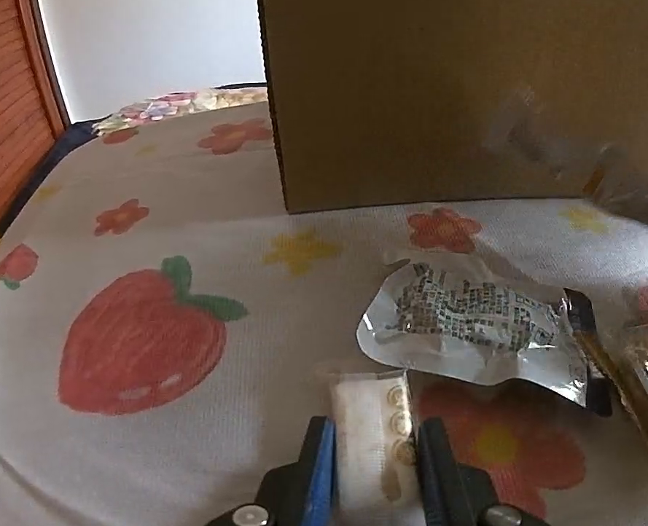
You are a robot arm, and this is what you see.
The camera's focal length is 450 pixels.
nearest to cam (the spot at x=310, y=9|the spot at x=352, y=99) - the spot at x=310, y=9
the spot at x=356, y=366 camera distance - 14.4 cm
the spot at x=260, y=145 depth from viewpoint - 28.3 cm
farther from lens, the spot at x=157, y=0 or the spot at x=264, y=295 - the spot at x=157, y=0
